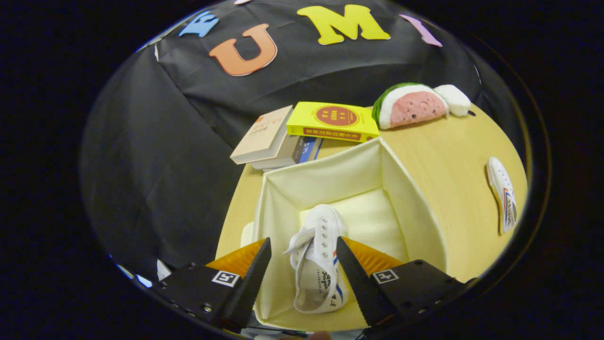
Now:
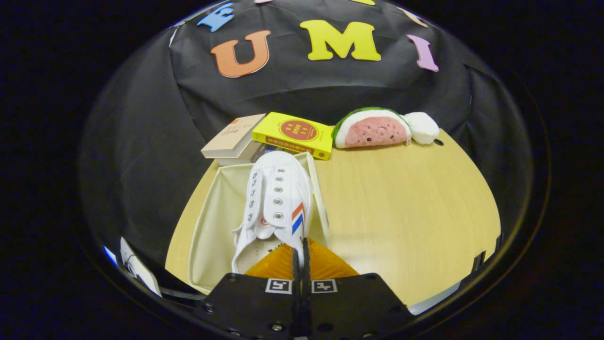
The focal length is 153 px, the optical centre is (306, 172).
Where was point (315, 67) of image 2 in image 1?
[329, 51]
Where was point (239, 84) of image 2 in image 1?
[252, 81]
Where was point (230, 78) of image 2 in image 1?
[241, 76]
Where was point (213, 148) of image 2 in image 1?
[244, 152]
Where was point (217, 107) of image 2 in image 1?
[234, 109]
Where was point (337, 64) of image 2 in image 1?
[351, 46]
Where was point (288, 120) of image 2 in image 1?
[320, 107]
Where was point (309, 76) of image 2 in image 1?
[326, 60]
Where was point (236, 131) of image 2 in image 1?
[265, 129]
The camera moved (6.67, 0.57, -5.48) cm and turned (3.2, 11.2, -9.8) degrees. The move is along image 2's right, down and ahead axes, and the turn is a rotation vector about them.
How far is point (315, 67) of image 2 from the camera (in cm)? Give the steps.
In image 1: (329, 51)
Lens distortion: too large to triangulate
Depth ≈ 54.0 cm
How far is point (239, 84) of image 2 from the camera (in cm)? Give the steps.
In image 1: (252, 81)
Lens distortion: too large to triangulate
Depth ≈ 59.1 cm
